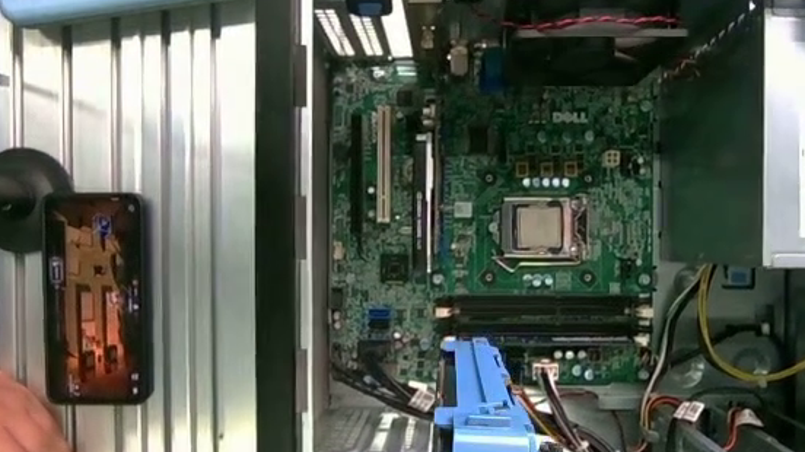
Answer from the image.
is a 6 cm opening between the fingers too small for the phone @ (x=98, y=301)? (yes/no)
Answer: yes
Give the horizontal direction the phone @ (x=98, y=301) has to move in to be centred in the image.
Answer: right
